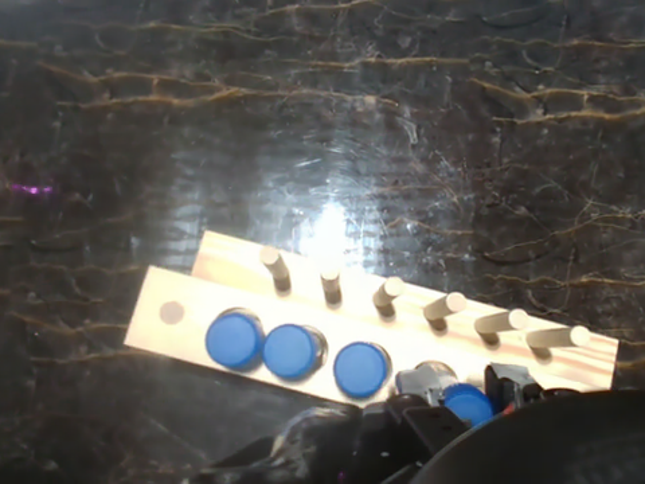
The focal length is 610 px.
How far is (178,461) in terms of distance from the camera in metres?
0.33

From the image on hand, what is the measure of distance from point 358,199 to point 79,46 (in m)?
0.19

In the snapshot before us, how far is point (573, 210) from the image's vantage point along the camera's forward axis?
0.35 metres

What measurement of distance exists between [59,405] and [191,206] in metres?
0.13

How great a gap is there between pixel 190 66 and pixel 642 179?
0.28 metres

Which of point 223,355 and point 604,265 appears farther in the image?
point 604,265

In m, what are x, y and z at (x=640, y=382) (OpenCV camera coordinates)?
(0.178, 0.079, 0.333)

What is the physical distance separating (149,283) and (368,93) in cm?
17.7

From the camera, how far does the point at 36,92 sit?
36.6 cm

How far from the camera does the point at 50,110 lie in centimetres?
36.4

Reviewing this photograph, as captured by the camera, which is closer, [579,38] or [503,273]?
[503,273]

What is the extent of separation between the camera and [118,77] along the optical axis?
368 millimetres

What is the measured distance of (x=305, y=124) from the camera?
361 mm

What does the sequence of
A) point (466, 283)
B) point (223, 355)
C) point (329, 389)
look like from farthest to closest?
1. point (466, 283)
2. point (329, 389)
3. point (223, 355)

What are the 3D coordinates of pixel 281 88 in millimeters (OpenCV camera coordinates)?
(-24, -92, 365)

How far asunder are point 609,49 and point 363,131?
6.32 inches

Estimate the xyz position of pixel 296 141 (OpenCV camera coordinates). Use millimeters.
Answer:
(-15, -59, 360)

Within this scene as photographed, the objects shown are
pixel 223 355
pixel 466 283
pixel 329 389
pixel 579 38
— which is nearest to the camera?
pixel 223 355

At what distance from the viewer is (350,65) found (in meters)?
0.37

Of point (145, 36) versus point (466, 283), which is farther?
point (145, 36)

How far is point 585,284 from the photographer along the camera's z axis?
343 mm

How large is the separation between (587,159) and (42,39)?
33.1cm

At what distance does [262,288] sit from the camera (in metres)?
0.33
